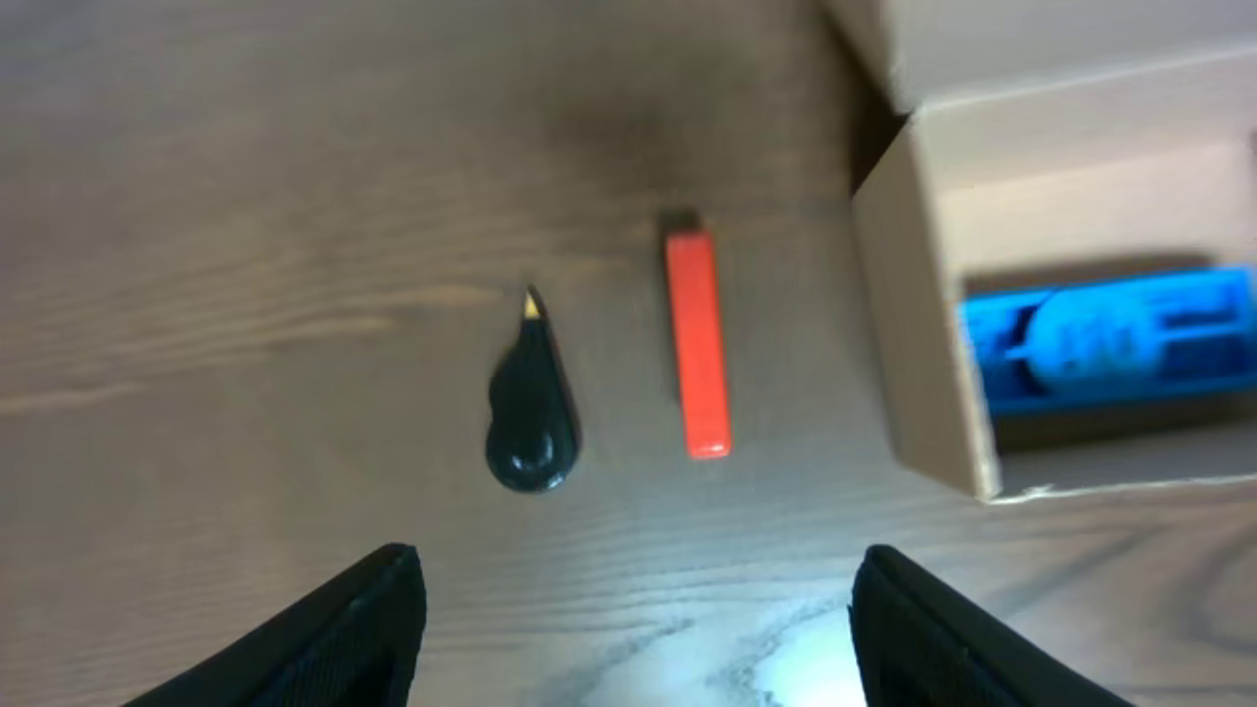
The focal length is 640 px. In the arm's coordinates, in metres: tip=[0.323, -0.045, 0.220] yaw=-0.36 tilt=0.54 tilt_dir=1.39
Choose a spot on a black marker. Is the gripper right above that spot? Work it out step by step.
Black marker: at (535, 440)
Where the gripper would land: (677, 458)
Gap right in the picture ≈ -0.068 m
Gap up in the picture ≈ 0.008 m
Picture right, in the arm's axes = (cos(yaw), sin(yaw)) = (cos(-0.36), sin(-0.36)) = (0.936, -0.352)
Picture up, in the arm's axes = (-sin(yaw), cos(yaw)) = (0.352, 0.936)
Move = gap right × picture right + gap up × picture up = -0.068 × (0.936, -0.352) + 0.008 × (0.352, 0.936) = (-0.061, 0.031) m
New position = tip + move = (0.323, -0.045) + (-0.061, 0.031) = (0.262, -0.014) m
Length of the move = √((-0.061)² + 0.031²) = 0.068 m
Lined up (within 0.02 m)? 0.068 ≥ 0.02, so no
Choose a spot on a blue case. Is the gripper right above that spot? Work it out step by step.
Blue case: at (1142, 336)
Where the gripper would land: (677, 458)
Gap right in the picture ≈ 0.200 m
Gap up in the picture ≈ 0.058 m
Picture right, in the arm's axes = (cos(yaw), sin(yaw)) = (cos(-0.36), sin(-0.36)) = (0.936, -0.352)
Picture up, in the arm's axes = (-sin(yaw), cos(yaw)) = (0.352, 0.936)
Move = gap right × picture right + gap up × picture up = 0.200 × (0.936, -0.352) + 0.058 × (0.352, 0.936) = (0.208, -0.016) m
New position = tip + move = (0.323, -0.045) + (0.208, -0.016) = (0.531, -0.061) m
Length of the move = √(0.208² + (-0.016)²) = 0.209 m
Lined up (within 0.02 m)? 0.209 ≥ 0.02, so no
